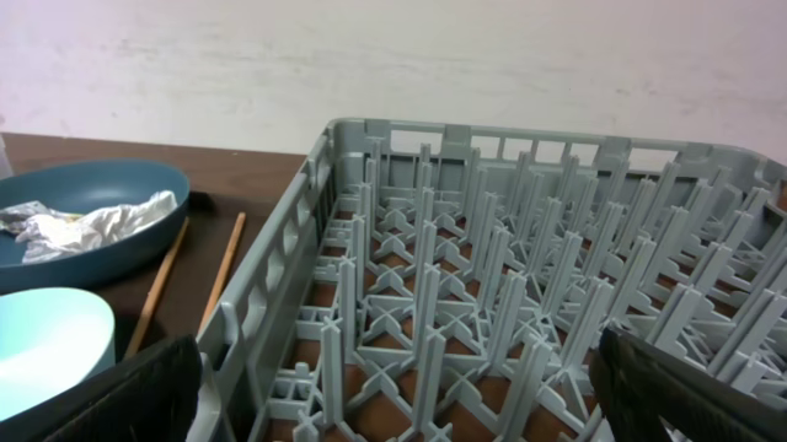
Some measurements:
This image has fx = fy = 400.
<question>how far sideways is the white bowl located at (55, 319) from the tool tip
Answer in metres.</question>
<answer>0.234 m to the left.</answer>
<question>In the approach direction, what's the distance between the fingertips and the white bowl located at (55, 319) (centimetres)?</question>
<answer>Approx. 14.7 cm.</answer>
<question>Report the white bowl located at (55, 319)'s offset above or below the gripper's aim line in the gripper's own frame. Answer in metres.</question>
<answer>0.107 m down.</answer>
